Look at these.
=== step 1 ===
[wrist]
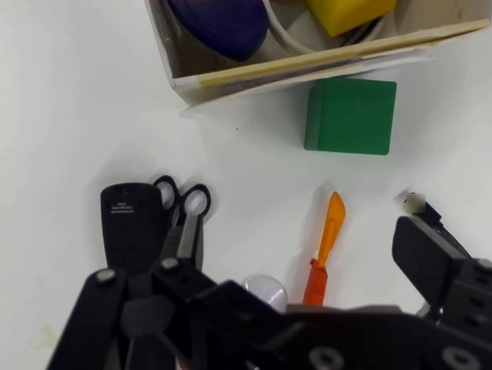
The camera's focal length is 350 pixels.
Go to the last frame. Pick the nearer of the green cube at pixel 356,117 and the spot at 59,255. That's the green cube at pixel 356,117.
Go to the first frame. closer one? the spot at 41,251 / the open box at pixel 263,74 The open box at pixel 263,74, I think.
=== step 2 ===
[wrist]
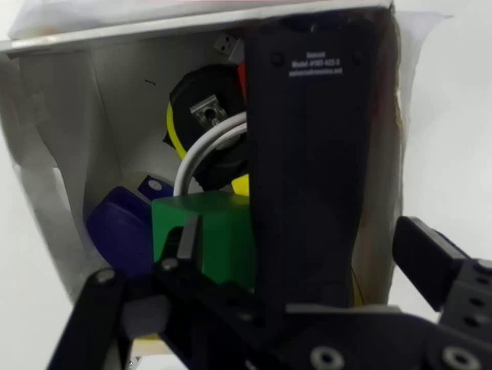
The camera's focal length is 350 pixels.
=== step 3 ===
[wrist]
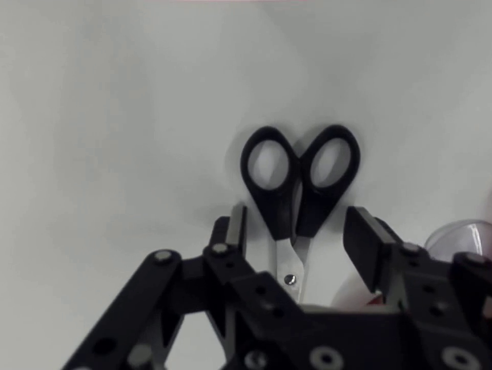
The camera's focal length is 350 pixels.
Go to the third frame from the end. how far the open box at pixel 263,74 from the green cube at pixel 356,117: That's roughly 8.0 cm.
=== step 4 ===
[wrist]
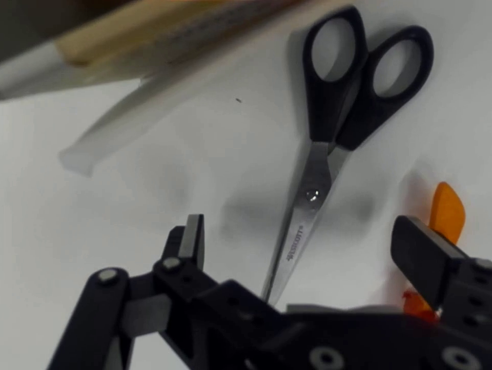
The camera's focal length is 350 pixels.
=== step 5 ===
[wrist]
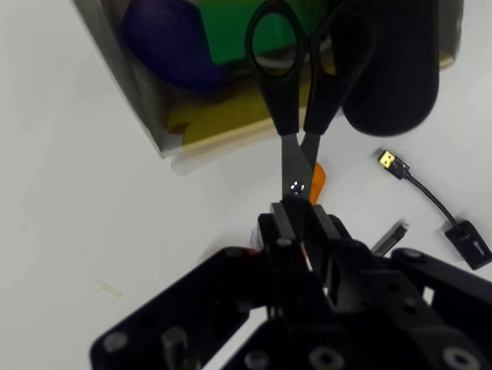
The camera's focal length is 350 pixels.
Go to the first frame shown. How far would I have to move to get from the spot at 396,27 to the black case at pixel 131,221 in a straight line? Around 25.4 cm, point to point.
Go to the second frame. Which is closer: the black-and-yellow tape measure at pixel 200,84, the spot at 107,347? Closer: the spot at 107,347
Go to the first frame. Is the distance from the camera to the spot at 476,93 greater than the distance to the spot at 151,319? Yes.
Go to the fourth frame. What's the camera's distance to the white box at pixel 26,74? Its depth is about 5.4 cm.
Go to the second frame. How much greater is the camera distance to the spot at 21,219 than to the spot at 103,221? The gap is 8.8 cm.
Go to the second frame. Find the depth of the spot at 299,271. The spot at 299,271 sits about 16.2 cm away.
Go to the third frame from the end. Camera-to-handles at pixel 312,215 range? That's 16.2 cm.
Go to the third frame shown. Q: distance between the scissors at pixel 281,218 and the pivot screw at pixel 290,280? approx 3.8 cm
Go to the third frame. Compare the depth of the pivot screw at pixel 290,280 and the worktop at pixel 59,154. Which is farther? That would be the pivot screw.
